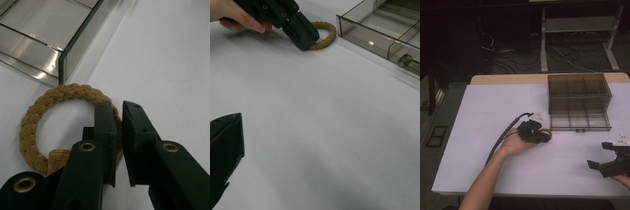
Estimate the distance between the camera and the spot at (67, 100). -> Roughly 11.6 cm.
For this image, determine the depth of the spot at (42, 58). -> Roughly 11.1 cm.
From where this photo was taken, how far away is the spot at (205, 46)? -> Roughly 15.7 cm.
